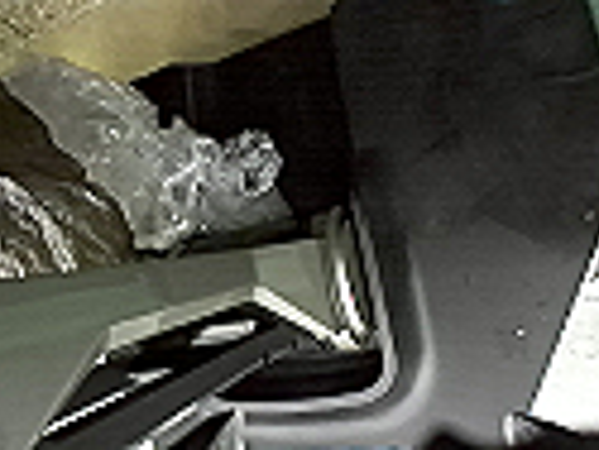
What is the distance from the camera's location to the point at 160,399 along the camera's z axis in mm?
201

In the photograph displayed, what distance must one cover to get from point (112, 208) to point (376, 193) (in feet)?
0.766

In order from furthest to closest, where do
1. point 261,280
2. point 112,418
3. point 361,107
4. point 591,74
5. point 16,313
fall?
point 361,107 → point 591,74 → point 261,280 → point 112,418 → point 16,313

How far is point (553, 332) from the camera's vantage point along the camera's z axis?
0.352 meters

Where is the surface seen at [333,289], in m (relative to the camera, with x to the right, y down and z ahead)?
(0.027, 0.053, 0.349)

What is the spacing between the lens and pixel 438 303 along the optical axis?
38.5 cm

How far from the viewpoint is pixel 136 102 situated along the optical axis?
39.1 centimetres

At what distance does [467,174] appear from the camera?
0.386 metres

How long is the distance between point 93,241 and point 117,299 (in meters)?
0.178

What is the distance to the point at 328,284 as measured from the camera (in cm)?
34.9

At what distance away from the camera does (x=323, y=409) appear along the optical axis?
0.388 m

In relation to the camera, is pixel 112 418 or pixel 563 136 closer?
pixel 112 418

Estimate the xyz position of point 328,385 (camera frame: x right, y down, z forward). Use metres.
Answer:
(0.026, 0.146, 0.391)

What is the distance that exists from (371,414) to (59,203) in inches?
12.21

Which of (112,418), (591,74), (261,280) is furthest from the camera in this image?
(591,74)

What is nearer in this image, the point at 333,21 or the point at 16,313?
the point at 16,313

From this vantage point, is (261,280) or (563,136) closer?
(261,280)

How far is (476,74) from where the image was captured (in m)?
0.388

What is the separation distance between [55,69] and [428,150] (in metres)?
0.343

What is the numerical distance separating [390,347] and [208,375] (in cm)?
19.4

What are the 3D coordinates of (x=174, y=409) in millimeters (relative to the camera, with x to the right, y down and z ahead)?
(-58, 87, 205)

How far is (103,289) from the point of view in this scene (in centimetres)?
17.7

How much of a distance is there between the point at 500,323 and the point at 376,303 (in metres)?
0.109
